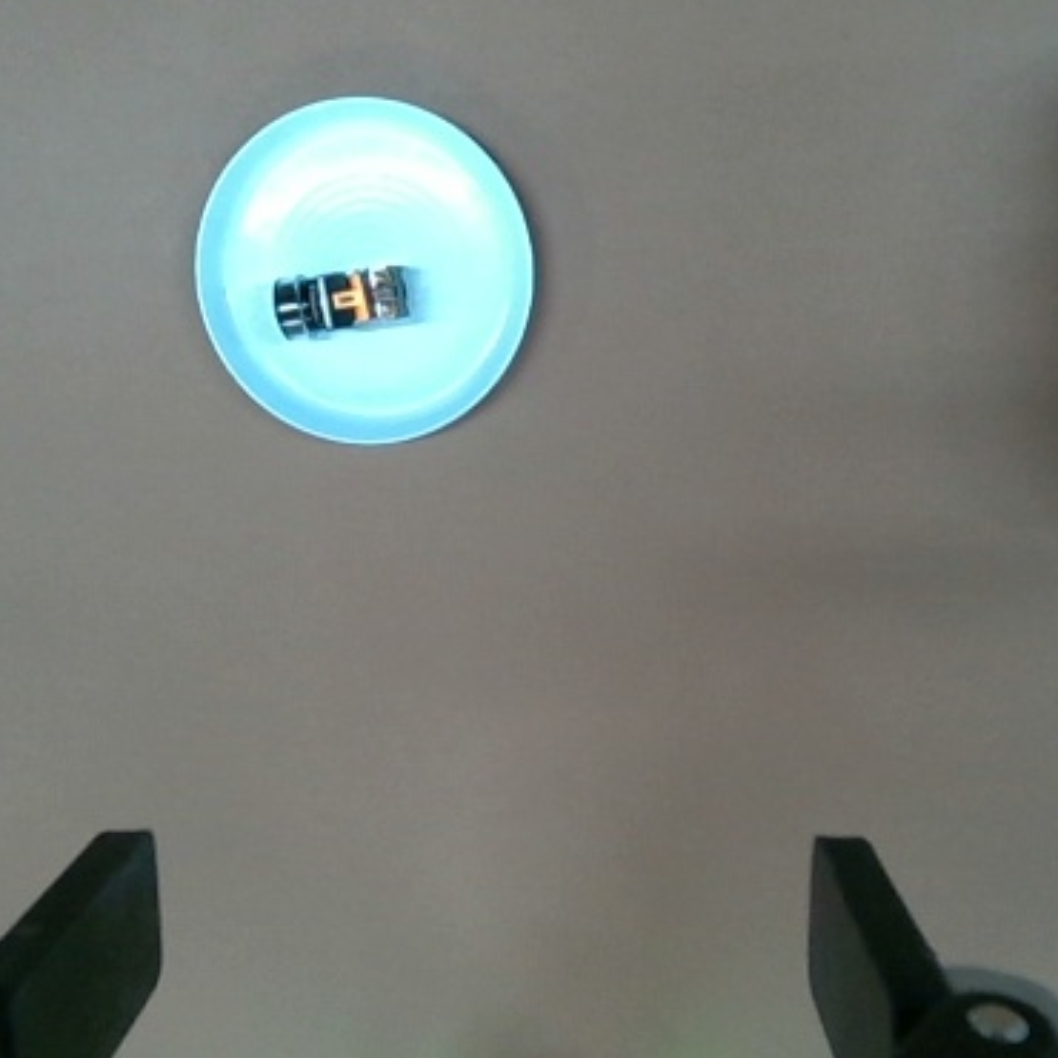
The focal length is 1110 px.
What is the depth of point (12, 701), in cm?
67.9
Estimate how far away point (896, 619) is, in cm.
63.9
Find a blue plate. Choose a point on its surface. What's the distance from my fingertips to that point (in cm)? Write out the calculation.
Where the fingertips would meet: at (485, 897), depth ≈ 16.4 cm
Blue plate: at (353, 181), depth ≈ 60.5 cm
Forward = object depth − fingertip depth = 60.5 − 16.4 = 44.1 cm
Right of the fingertips ≈ -10.0 cm
Down from the fingertips ≈ -22.4 cm
Straight-line distance = √(forward² + right² + down²) = √(44.1² + (-10.0)² + (-22.4)²) = 50.5 cm
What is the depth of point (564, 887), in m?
0.68
